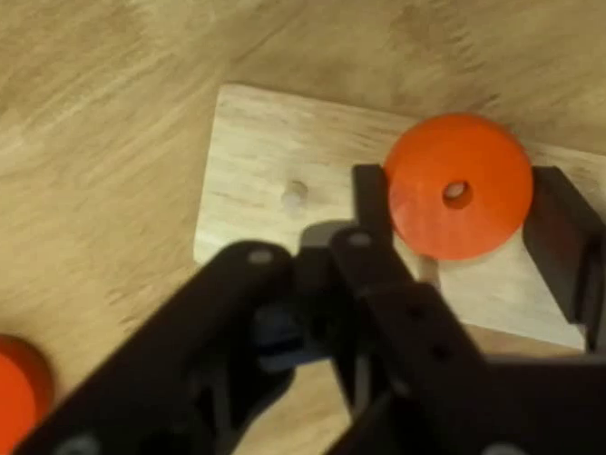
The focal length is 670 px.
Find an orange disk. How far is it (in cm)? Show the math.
Location: (458, 143)
Opposite edges: (413, 125), (496, 249)
Apparent size = sqrt((496 - 413)^2 + (249 - 125)^2) = 149 px
Actual size ≈ 3.6 cm
Depth = focal length * actual size / apparent size = 670 * 3.6 / 149 = 16.2 cm
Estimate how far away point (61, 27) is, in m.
0.203
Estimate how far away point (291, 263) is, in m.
0.121
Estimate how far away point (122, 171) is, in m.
0.205
